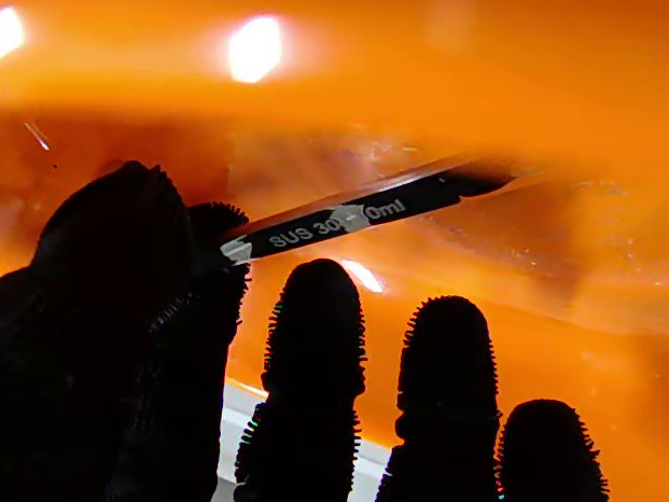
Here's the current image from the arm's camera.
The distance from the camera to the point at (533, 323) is 14.3 cm.
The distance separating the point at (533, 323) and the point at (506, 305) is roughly 0.8 cm.
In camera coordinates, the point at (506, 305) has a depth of 14.2 cm.
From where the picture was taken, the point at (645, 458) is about 13.0 cm away.
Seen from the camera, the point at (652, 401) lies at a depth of 13.2 cm.
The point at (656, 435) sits 13.0 cm from the camera.
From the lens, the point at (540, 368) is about 14.4 cm away.
